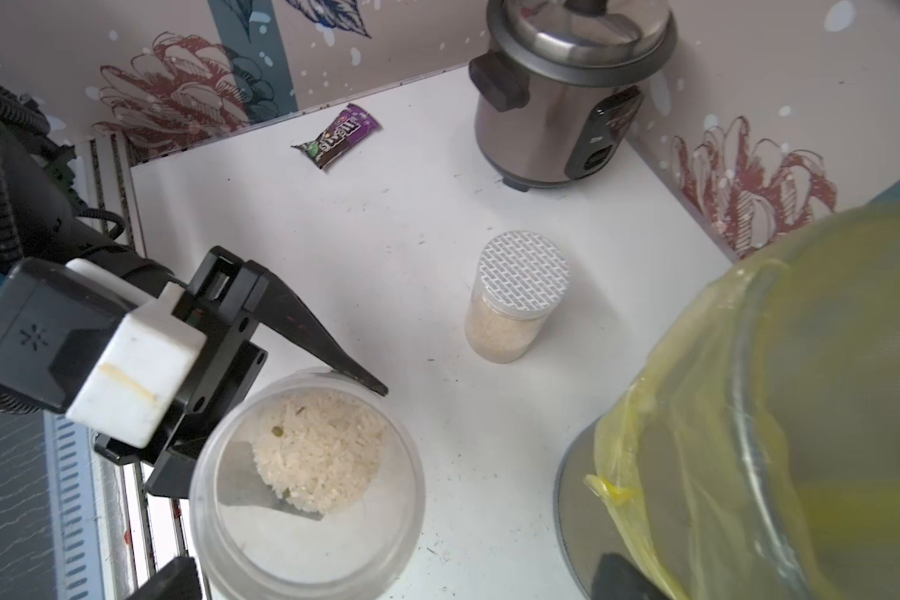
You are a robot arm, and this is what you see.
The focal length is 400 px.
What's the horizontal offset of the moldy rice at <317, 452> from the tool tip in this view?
Left by 1.5 in
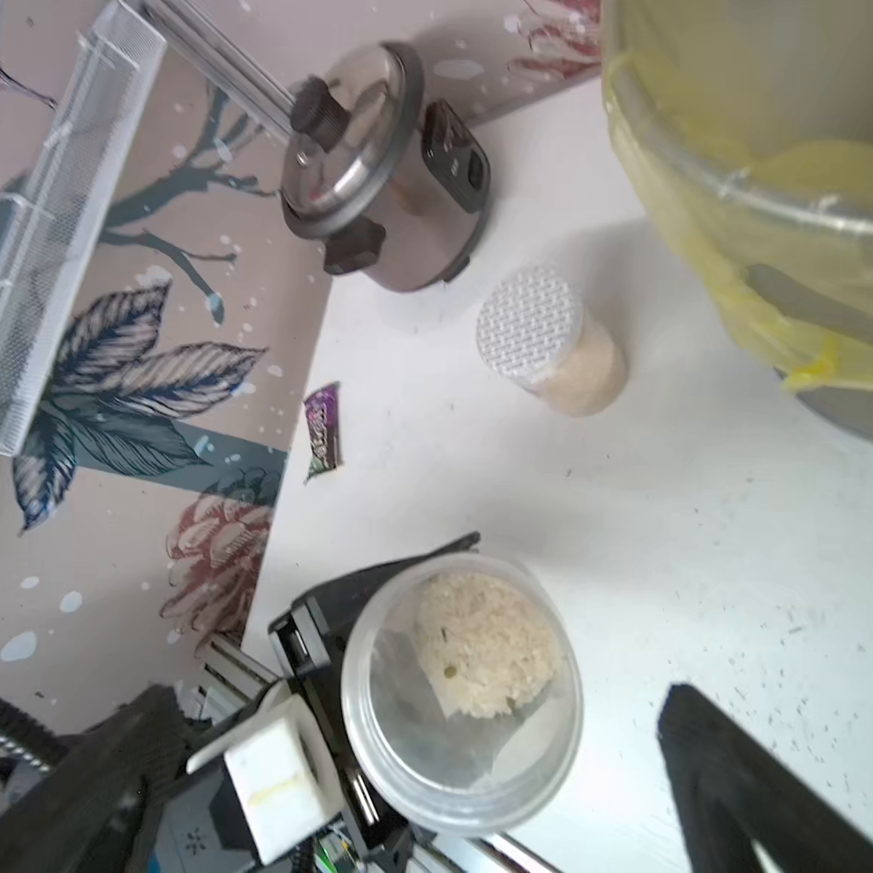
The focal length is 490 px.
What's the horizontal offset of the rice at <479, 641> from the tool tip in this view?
Right by 0.9 in
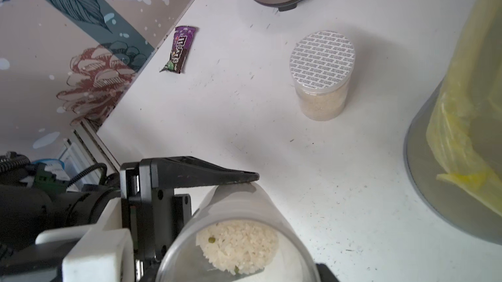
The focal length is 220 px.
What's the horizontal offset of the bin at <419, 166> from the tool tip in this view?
Right by 9.3 in
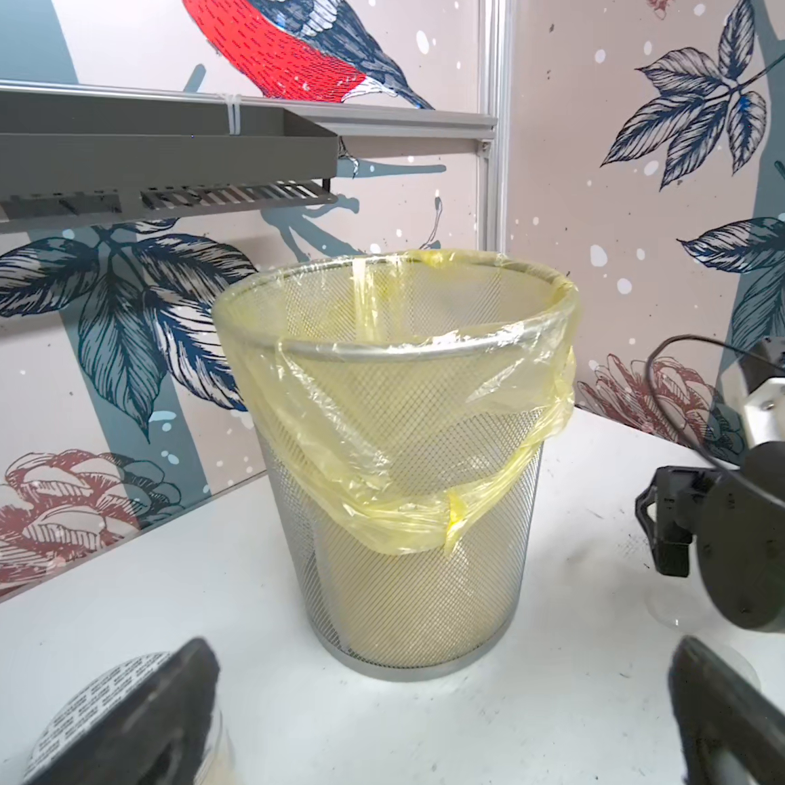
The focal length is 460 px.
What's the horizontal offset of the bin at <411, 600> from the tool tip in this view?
Left by 0.8 in
